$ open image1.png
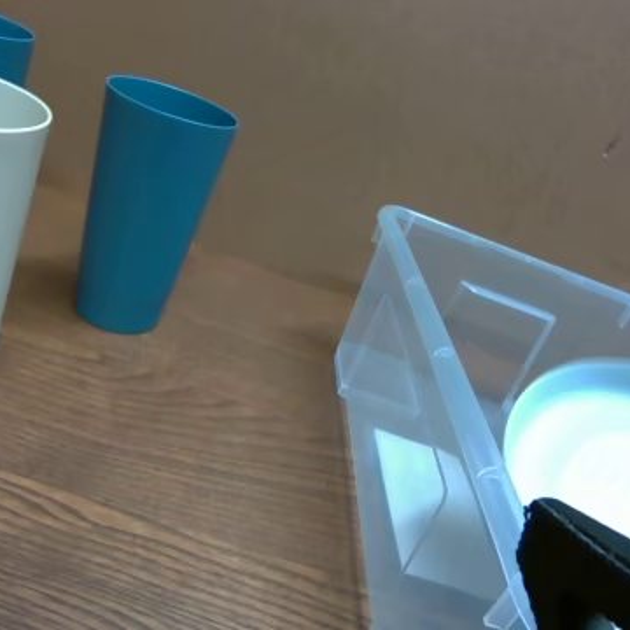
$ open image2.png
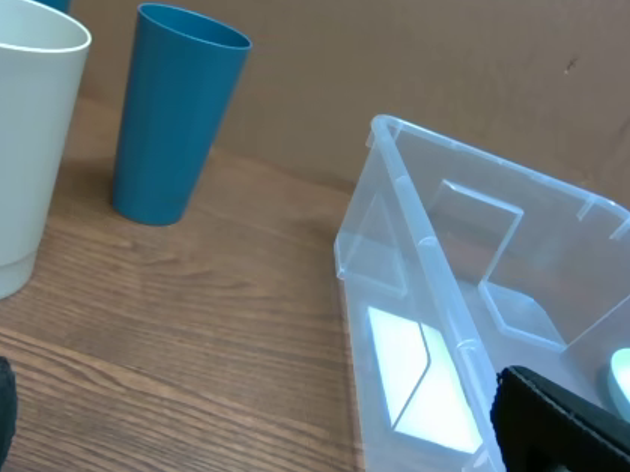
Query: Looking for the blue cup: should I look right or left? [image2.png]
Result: Left.
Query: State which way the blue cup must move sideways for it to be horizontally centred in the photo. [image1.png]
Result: Right.
